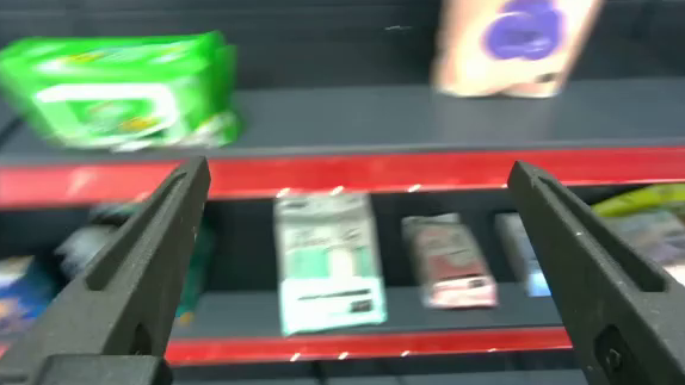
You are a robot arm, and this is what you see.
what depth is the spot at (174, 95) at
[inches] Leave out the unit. 14.7
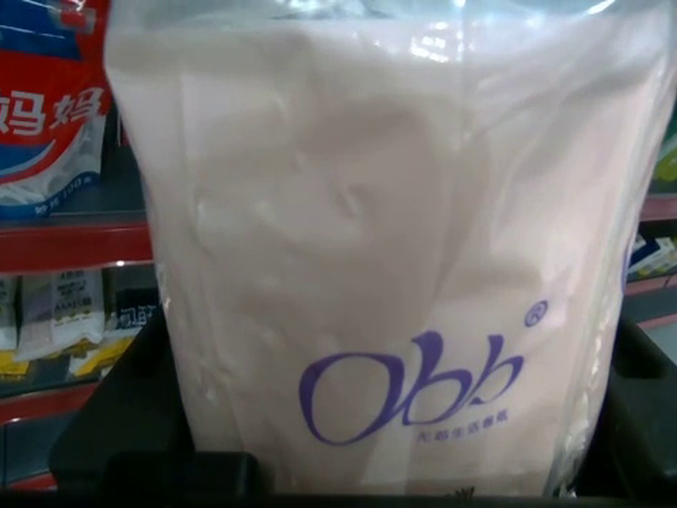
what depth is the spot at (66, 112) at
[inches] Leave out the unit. 11.6
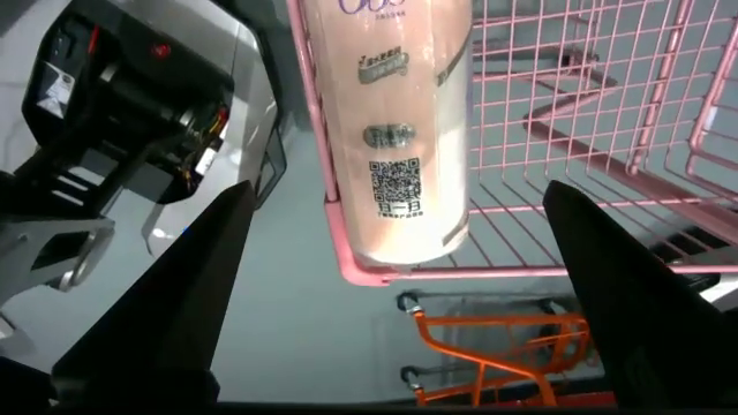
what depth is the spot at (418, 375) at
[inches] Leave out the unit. 63.1
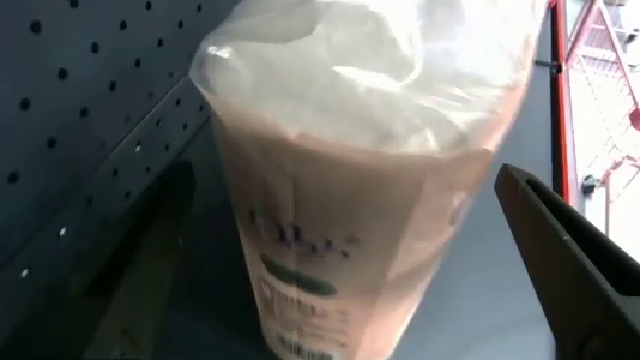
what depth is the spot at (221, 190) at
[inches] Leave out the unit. 11.9
